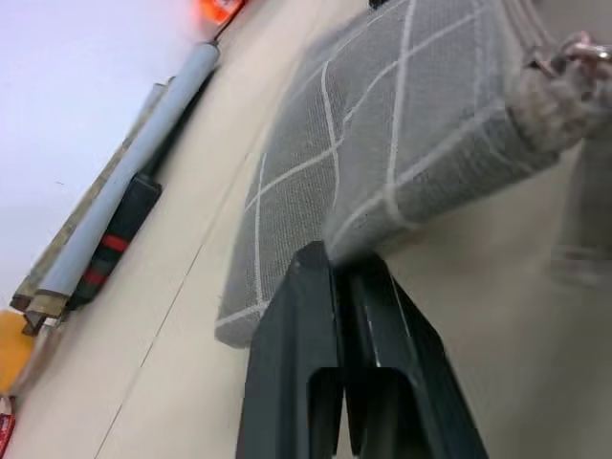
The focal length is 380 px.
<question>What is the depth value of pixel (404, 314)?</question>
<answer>approximately 0.066 m</answer>
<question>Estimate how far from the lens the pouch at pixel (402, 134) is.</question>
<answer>approximately 0.074 m</answer>
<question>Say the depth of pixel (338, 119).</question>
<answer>approximately 0.125 m</answer>
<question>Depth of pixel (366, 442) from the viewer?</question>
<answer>approximately 0.066 m</answer>
